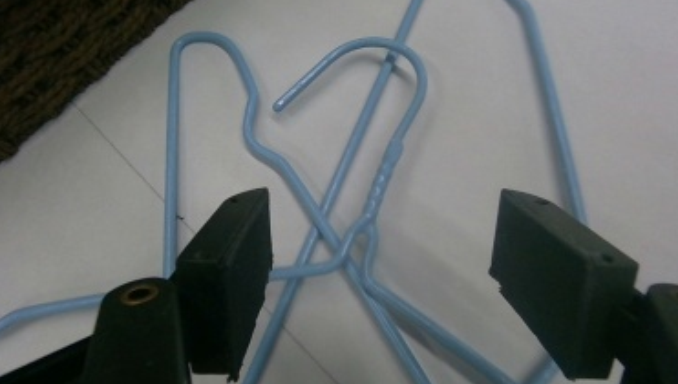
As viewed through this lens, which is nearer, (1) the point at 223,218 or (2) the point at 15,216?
(1) the point at 223,218

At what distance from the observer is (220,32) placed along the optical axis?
19.5 cm

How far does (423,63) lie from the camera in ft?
0.582

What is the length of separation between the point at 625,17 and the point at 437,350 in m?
0.165

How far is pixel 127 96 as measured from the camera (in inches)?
7.43

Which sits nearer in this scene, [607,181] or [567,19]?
[607,181]

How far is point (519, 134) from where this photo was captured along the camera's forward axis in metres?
0.161

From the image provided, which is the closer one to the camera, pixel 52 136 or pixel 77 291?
pixel 77 291

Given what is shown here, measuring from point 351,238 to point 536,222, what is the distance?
0.083 meters

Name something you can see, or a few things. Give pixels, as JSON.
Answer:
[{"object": "hangers", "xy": [353, 247]}]

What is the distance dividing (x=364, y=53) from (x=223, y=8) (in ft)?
0.253

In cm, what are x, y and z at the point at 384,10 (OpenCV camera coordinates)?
(2.2, -8.6, 18.9)

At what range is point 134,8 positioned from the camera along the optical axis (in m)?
0.185

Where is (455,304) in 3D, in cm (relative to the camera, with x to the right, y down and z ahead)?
(4.2, 4.1, 14.2)

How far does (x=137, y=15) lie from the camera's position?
0.187 m

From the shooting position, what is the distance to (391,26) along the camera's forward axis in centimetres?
18.5

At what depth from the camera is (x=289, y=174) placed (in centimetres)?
16.2

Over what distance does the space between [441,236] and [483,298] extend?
0.088 ft
